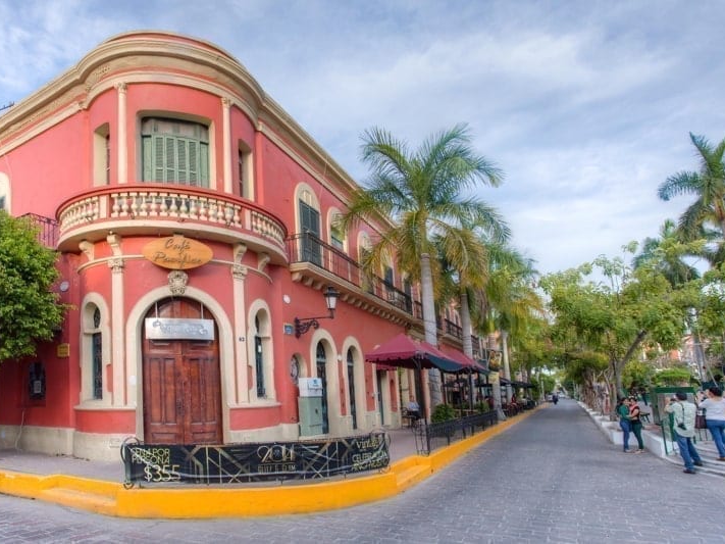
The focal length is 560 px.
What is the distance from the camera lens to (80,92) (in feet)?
44.3

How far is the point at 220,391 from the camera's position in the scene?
1180 cm

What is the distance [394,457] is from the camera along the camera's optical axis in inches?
445

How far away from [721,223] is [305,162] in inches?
761

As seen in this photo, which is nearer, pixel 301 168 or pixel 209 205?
pixel 209 205

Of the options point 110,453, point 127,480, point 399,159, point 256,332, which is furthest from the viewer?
point 399,159

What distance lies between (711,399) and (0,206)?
58.7 feet

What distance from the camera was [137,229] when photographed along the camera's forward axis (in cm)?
1113

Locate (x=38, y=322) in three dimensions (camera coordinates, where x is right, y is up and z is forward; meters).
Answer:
(-6.29, -0.97, 10.71)

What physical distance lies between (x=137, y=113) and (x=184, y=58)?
5.34ft

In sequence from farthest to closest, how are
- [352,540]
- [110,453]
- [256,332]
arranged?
[256,332], [110,453], [352,540]

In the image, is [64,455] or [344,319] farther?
[344,319]

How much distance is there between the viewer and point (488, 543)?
609 centimetres

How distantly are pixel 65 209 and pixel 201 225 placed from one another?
308 cm

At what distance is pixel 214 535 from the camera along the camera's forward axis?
642 cm

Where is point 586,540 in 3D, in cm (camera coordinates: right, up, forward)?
(246, -294, 621)

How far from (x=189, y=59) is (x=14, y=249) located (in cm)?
546

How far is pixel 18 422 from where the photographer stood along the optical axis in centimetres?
1282

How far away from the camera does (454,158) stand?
16075 millimetres

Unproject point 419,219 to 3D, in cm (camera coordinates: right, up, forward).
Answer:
(165, 150, 1624)

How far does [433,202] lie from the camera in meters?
16.7

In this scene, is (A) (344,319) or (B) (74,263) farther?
(A) (344,319)

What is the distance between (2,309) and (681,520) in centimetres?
1133
